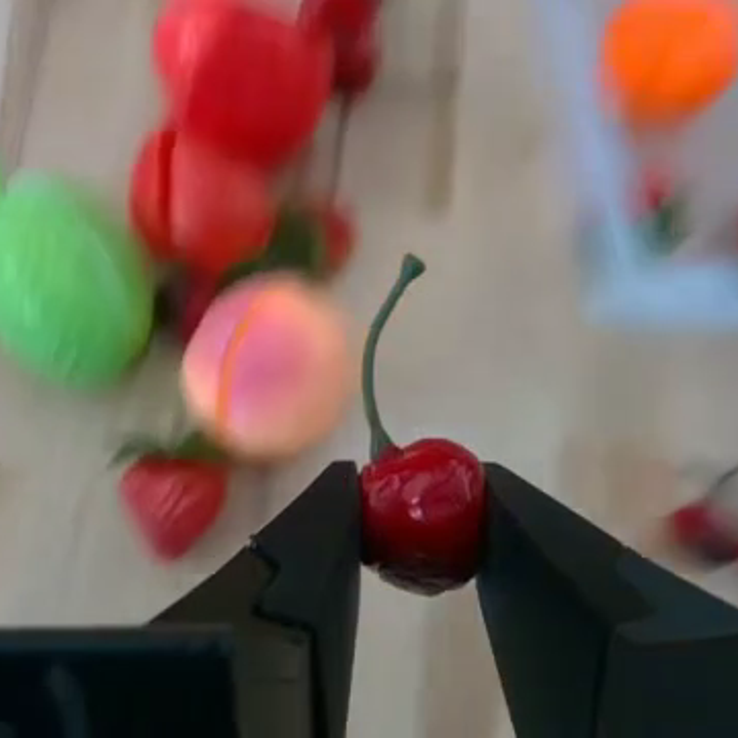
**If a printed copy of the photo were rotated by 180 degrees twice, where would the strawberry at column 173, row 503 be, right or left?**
left

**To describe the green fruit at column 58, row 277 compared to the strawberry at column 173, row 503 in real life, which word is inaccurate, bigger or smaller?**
smaller

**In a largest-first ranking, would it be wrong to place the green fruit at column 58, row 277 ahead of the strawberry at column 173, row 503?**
no

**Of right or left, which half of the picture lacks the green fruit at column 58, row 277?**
right

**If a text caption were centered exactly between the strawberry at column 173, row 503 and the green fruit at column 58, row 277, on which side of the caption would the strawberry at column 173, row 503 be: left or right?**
right

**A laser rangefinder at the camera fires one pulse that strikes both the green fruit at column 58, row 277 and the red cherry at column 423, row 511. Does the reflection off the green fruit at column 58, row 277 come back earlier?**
no

